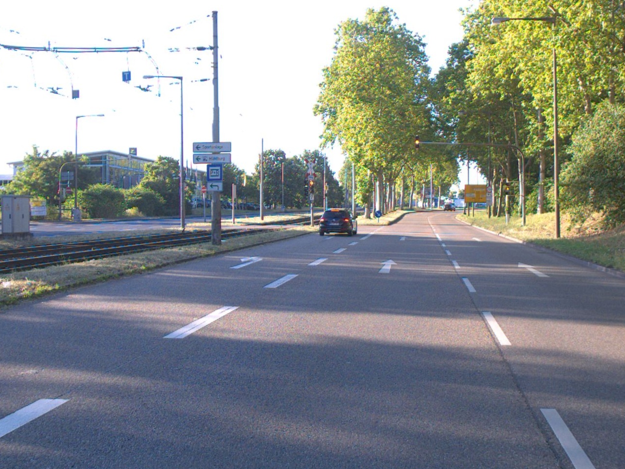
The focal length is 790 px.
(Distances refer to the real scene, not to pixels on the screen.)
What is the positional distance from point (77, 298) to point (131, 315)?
7.52 ft

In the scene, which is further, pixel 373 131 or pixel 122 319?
pixel 373 131

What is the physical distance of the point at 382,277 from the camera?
17539 millimetres

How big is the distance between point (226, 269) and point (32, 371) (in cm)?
1177

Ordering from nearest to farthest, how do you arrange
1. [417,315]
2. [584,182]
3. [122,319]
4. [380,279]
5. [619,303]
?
[122,319], [417,315], [619,303], [380,279], [584,182]

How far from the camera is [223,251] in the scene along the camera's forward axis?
25.4 metres

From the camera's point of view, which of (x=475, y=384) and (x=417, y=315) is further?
(x=417, y=315)

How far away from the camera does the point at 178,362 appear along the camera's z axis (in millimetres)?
7762

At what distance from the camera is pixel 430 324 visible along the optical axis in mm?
10661

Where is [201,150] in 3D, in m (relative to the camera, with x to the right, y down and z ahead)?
(-4.00, -2.89, 28.25)

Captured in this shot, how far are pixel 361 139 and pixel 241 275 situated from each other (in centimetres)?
5831

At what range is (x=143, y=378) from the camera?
22.9 ft

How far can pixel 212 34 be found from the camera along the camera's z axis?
28094 millimetres

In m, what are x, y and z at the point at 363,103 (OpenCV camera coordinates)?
(4.79, -11.64, 73.38)

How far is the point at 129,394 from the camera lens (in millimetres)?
6557

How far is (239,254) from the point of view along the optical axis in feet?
81.4

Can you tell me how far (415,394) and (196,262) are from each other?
15270 millimetres

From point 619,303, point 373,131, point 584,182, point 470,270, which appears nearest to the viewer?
point 619,303

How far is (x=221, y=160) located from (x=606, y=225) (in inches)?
738

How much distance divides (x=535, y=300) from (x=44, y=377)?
9.03 metres

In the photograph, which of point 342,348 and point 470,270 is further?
point 470,270

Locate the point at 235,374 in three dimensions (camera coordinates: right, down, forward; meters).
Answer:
(-0.70, 1.21, 7.22)

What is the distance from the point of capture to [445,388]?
6750 millimetres
